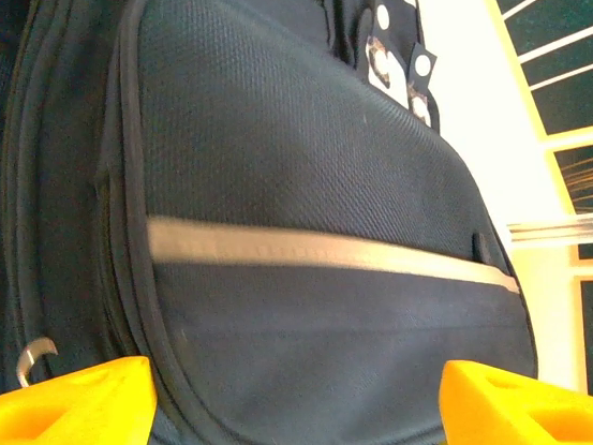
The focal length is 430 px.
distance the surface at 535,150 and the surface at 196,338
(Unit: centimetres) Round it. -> around 73 centimetres
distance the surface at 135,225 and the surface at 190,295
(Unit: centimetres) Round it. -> around 2 centimetres
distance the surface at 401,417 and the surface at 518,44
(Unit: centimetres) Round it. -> around 55 centimetres
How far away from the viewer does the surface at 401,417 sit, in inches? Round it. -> around 6 inches
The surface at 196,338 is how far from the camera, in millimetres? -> around 100 millimetres
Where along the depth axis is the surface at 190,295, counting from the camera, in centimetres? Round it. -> around 10 centimetres
